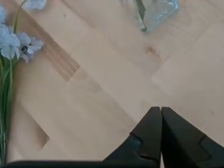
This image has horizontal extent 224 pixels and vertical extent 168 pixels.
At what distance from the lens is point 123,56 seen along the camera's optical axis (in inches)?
10.27

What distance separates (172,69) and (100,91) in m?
0.092

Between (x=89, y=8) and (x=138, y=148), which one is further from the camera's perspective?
(x=89, y=8)

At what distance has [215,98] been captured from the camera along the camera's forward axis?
0.723 feet

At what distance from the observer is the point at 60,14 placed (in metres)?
0.296

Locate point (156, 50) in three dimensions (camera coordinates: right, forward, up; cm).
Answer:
(5.2, 24.6, 3.9)

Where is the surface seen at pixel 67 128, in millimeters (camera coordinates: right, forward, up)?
(-54, 285, -55)

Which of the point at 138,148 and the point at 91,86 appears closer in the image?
the point at 138,148

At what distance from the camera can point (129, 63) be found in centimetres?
25.8

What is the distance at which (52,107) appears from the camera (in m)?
0.294

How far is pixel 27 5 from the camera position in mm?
304

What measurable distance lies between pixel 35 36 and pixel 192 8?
209mm

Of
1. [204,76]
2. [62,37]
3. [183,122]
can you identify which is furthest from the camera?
[62,37]

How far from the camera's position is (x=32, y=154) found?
302 mm

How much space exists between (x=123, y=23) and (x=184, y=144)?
219mm

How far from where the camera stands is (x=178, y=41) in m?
0.237

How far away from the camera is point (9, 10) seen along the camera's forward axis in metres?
0.327

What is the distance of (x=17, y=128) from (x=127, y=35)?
19.4 cm

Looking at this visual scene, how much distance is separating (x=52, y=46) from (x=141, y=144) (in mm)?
258

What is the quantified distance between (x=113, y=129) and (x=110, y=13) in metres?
0.142

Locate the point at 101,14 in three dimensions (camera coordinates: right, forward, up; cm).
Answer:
(-1.3, 27.4, 8.8)

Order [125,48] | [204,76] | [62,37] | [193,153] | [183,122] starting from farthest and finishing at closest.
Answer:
1. [62,37]
2. [125,48]
3. [204,76]
4. [183,122]
5. [193,153]

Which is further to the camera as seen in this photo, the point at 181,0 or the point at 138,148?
the point at 181,0
